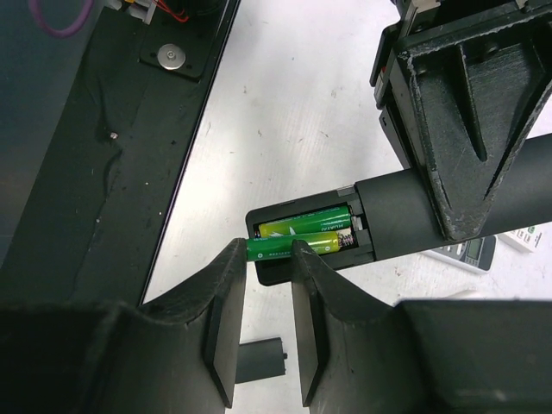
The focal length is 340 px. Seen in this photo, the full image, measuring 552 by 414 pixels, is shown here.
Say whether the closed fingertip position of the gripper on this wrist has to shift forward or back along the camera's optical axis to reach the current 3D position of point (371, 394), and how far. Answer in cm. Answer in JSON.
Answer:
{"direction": "back", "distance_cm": 10.4}

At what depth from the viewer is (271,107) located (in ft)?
1.289

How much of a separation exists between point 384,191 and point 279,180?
0.772 ft

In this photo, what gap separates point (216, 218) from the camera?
14.45 inches

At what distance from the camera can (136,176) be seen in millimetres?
356

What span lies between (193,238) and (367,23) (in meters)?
0.343

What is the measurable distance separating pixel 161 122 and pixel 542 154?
0.333m

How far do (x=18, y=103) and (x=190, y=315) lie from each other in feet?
1.281

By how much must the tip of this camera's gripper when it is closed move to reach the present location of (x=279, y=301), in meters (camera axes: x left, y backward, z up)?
(-0.009, -0.219, -0.085)

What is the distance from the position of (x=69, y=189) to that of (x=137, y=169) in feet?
0.227

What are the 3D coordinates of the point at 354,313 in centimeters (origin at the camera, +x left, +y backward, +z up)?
(-1.7, -7.2, -2.3)

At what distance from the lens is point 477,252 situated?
399 mm

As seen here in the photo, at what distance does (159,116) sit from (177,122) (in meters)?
0.019

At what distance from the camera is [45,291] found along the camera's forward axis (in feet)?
1.075

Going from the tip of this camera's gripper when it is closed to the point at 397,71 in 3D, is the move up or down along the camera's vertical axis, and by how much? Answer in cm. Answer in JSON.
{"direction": "up", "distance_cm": 7.6}

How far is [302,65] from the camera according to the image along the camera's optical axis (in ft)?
1.331

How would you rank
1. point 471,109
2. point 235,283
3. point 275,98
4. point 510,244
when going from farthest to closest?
point 510,244 → point 275,98 → point 471,109 → point 235,283

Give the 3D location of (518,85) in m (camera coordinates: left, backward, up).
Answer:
(-0.104, -0.142, 0.051)

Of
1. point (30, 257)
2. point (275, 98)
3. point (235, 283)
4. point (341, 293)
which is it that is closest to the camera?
point (341, 293)

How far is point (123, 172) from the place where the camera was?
0.354 m

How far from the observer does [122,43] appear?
367 mm

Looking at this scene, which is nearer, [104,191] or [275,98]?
[104,191]

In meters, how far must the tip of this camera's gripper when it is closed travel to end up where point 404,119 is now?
0.085

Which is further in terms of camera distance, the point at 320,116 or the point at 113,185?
the point at 320,116

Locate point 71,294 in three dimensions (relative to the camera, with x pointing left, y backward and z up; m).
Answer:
(0.200, -0.332, -0.087)

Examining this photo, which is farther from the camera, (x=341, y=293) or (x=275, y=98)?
(x=275, y=98)

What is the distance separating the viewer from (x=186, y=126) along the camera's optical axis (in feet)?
1.222
